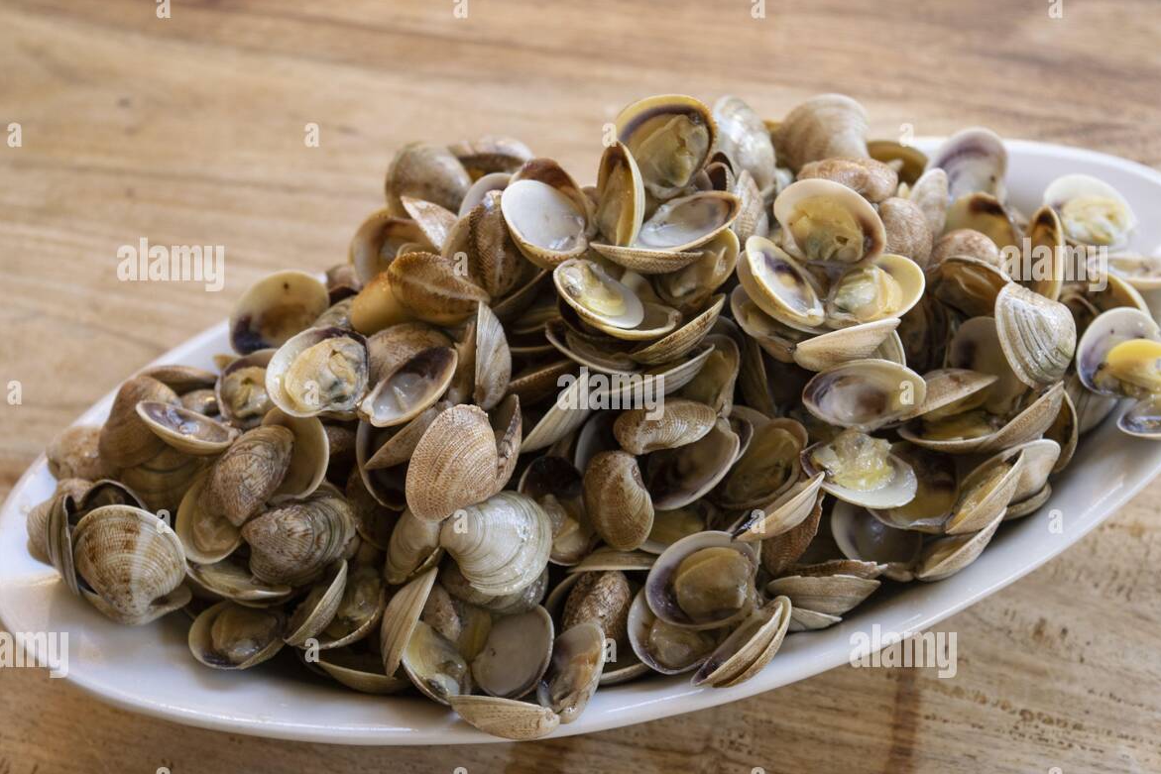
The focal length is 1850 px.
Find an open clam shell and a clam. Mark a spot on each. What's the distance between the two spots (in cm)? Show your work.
Open clam shell: at (865, 393), depth ≈ 46.7 cm
Clam: at (1139, 377), depth ≈ 48.3 cm
Gap in the image plane ≈ 7.4 cm
Depth gap = 48.3 − 46.7 = 1.6 cm
Distance = √(gap in the image plane² + depth gap²) = √(7.4² + 1.6²) = 7.6 cm
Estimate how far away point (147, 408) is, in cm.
46.6
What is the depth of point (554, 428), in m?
0.460
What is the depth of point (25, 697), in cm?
51.6
